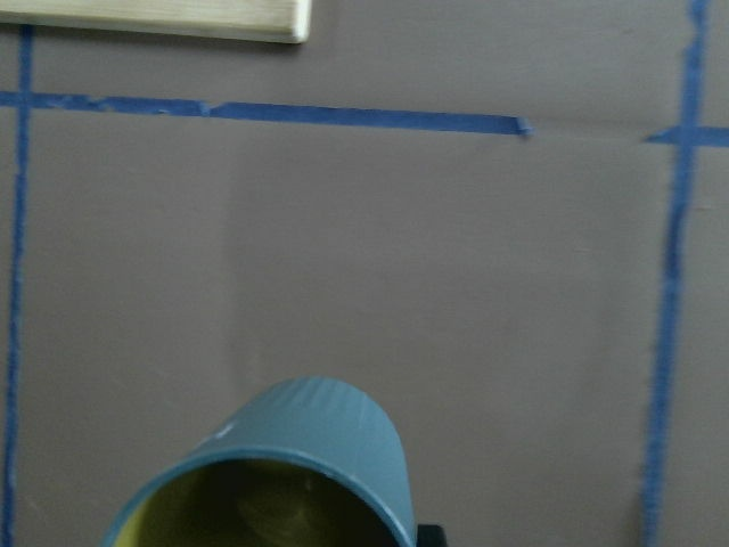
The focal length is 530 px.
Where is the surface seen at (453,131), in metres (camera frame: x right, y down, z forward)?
(0.049, -0.078, 0.294)

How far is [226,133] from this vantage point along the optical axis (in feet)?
1.040

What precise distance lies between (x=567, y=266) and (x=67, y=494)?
0.348 metres

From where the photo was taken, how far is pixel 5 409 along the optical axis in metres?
0.352

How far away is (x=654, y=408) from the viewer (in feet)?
0.927

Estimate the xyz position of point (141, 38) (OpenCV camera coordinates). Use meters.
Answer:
(-0.138, -0.144, 0.323)

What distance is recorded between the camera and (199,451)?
147 millimetres

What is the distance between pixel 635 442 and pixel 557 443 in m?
0.040

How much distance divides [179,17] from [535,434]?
31.1 cm

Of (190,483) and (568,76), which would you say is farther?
(568,76)

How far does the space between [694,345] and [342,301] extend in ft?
0.628

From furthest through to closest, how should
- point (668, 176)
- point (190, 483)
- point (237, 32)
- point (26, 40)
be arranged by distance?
1. point (26, 40)
2. point (237, 32)
3. point (668, 176)
4. point (190, 483)

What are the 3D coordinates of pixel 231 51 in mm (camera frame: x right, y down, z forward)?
(-80, -131, 314)

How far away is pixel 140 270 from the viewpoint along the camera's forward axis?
0.332 meters

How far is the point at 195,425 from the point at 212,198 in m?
0.142

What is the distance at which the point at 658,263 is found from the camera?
279mm

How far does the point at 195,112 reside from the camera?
1.049 ft

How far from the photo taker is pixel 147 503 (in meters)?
0.151

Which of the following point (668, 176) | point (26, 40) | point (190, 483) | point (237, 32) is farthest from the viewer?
point (26, 40)

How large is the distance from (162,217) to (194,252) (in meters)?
0.030

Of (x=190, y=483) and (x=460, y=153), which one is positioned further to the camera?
(x=460, y=153)

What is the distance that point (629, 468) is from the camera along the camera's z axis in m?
0.286

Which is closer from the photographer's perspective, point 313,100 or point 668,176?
point 668,176
